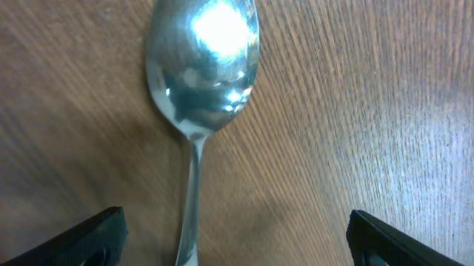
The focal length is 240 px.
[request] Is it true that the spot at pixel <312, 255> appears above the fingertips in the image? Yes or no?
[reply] no
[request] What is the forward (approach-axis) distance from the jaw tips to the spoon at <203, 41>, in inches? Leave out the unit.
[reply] 1.1
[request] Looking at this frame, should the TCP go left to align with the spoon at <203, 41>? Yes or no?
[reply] yes
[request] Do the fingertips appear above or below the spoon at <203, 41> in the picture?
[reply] below
